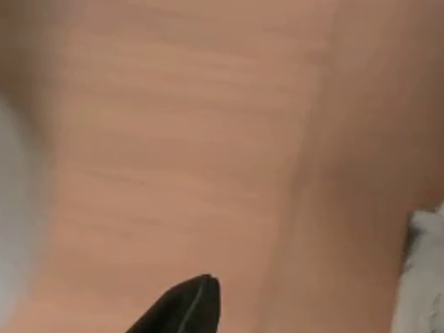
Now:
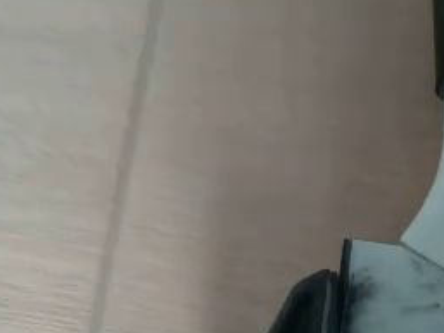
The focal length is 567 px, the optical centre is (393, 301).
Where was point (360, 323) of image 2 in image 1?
[414, 247]
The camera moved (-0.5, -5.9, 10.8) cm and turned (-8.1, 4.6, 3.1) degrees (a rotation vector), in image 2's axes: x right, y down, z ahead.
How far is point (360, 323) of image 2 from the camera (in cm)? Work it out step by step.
In image 1: (414, 247)
Lens distortion: small
With the camera's turn undone = (414, 247) rotated by (8.1, -4.6, -3.1) degrees = (363, 165)
Shift in y = 165 - 323 = -158 px
Pixels from centre = 165 - 301 = -136 px
Depth = (focal length * move down - pixels from centre * move ahead) / shift = (567 * (-5.9) - (-136) * 10.8) / (-158) = (-3345.3 - (-1468.8)) / (-158) = -1876.5 / (-158) = 11.9 cm
